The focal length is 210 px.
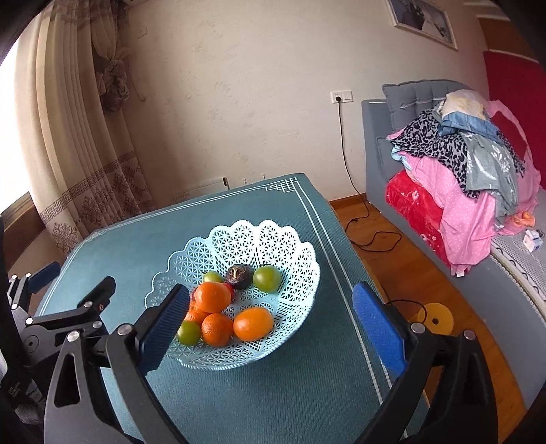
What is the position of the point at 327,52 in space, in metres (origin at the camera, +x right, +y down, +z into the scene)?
(0.397, -1.224, 1.070)

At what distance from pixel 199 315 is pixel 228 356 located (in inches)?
2.35

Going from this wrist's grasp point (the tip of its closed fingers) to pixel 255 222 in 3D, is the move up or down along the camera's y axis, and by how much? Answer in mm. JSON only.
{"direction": "up", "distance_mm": 43}

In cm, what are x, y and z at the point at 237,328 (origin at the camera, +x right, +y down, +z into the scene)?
(-3.5, 10.6, 19.7)

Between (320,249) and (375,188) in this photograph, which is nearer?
(320,249)

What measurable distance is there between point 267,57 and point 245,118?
47.0 cm

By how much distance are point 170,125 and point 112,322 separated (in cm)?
134.1

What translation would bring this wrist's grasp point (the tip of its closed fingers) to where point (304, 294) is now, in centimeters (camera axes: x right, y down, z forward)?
(3.4, 3.7, 8.2)

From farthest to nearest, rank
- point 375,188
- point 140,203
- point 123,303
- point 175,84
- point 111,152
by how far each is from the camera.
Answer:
1. point 375,188
2. point 140,203
3. point 175,84
4. point 111,152
5. point 123,303

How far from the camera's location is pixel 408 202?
1.11 meters

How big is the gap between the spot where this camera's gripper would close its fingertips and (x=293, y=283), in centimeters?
12.1

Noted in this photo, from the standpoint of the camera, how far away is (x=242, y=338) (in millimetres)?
194

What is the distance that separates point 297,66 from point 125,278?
1.50 m

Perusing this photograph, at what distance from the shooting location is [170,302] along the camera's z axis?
0.290ft

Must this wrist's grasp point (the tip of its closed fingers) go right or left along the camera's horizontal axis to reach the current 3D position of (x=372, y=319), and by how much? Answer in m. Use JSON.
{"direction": "right", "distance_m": 0.048}

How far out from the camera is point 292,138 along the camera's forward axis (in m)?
1.39

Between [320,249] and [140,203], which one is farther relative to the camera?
[140,203]

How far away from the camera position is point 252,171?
58.19 inches

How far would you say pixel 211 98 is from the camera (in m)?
1.17

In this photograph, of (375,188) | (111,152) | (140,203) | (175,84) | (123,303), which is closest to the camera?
(123,303)

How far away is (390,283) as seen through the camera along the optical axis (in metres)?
1.01

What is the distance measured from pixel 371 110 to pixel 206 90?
1161mm

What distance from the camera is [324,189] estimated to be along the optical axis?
163.2 cm

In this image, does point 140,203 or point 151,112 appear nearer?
point 151,112

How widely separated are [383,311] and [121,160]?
1.54 meters

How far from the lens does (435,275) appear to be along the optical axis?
0.93 meters

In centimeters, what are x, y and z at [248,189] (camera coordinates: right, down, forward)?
(-6.0, -9.8, 55.6)
